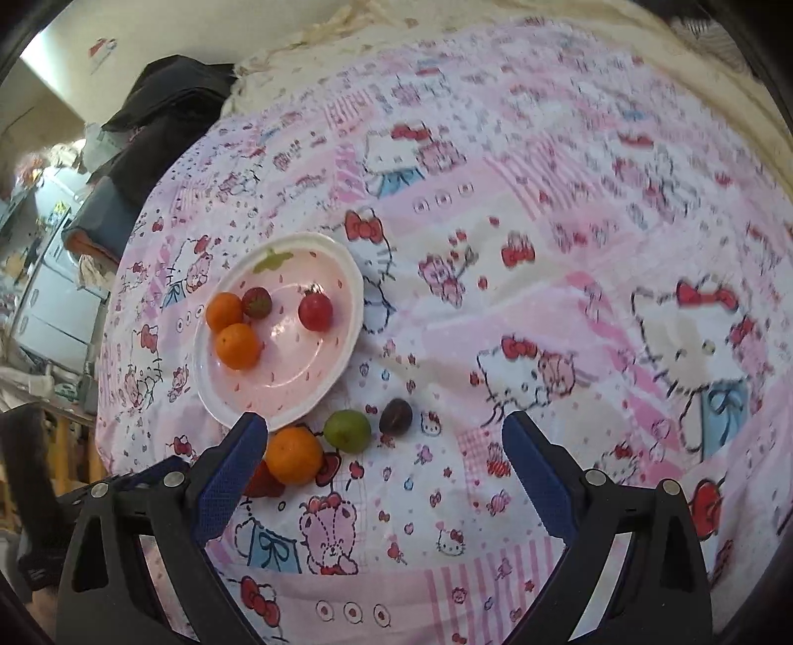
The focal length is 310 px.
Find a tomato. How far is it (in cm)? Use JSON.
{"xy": [315, 310], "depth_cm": 25.2}
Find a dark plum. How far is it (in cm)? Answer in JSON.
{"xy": [395, 416], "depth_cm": 19.6}
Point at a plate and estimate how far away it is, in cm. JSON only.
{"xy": [347, 278], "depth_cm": 25.9}
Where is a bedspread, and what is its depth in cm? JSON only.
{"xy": [570, 278], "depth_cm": 18.8}
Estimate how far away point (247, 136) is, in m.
0.530
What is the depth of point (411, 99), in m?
0.347
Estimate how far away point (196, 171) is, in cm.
48.1
